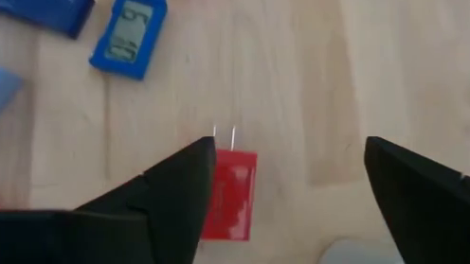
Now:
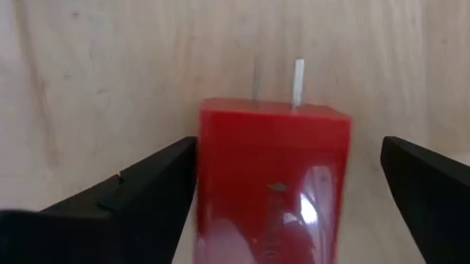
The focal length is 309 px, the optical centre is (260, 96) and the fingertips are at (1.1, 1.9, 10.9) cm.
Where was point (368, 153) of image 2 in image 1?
[273, 178]
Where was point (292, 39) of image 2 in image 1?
[234, 117]
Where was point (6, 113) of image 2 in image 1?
[87, 147]
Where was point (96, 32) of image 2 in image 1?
[141, 110]
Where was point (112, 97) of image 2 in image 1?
[143, 143]
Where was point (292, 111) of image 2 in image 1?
[230, 149]
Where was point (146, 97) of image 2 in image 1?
[160, 144]
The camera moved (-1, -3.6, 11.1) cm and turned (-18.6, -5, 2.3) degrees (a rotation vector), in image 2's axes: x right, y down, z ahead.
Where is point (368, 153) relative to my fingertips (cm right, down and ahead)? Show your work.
Same point in image 1: (273, 178)
Lens distortion: small
Corrected for the turn = (273, 178) rotated by (18.6, 5, -2.3) degrees = (301, 75)
Shift in y = 75 - 153 = -78 px
Pixels from centre = 75 - 96 = -21 px
Depth = (focal length * move down - pixels from centre * move ahead) / shift = (309 * (-3.6) - (-21) * 11.1) / (-78) = (-1112.4 - (-233.1)) / (-78) = -879.3 / (-78) = 11.3 cm
Right of the camera = (x - centre x) * depth / focal length = (368 - 260) * 11.3 / 309 = 3.9 cm
Down from the camera = (y - centre y) * depth / focal length = (153 - 96) * 11.3 / 309 = 2.1 cm
Offset = (right, down, depth) - fingertips = (3.9, 2.1, 11.3) - (1.1, 1.9, 10.9) = (2.8, 0.2, 0.4) cm
Between the fingers? maybe
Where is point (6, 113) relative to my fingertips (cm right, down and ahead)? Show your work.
Same point in image 1: (87, 147)
Lens distortion: small
Corrected for the turn = (87, 147) rotated by (18.6, 5, -2.3) degrees = (122, 52)
Shift in x = 122 - 6 = 116 px
Pixels from centre = 122 - 260 = -138 px
Depth = (focal length * move right - pixels from centre * move ahead) / shift = (309 * (-1) - (-138) * 11.1) / 116 = (-309 - (-1531.8)) / 116 = 1222.8 / 116 = 10.5 cm
Right of the camera ~ -8.8 cm
Down from the camera ~ 0.6 cm
Offset = (right, down, depth) - fingertips = (-8.8, 0.6, 10.5) - (1.1, 1.9, 10.9) = (-9.9, -1.3, -0.4) cm
Between the fingers? no
